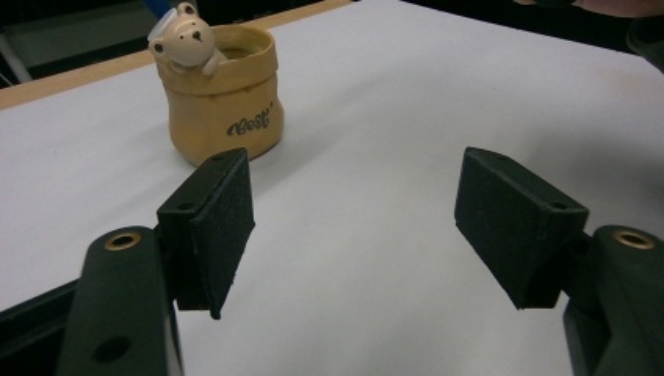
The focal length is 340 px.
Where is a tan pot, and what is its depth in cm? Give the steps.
Position in the image: (224, 105)
Endpoints: (168, 101), (275, 86)
Size in the image = sqrt((275 - 168)**2 + (101 - 86)**2) = 108 px
True size ~ 7.1 cm
Depth = focal length * true size / size in the image = 340 * 7.1 / 108 = 22.4 cm
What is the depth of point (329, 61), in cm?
39.6
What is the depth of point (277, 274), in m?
0.187
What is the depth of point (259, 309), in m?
0.172
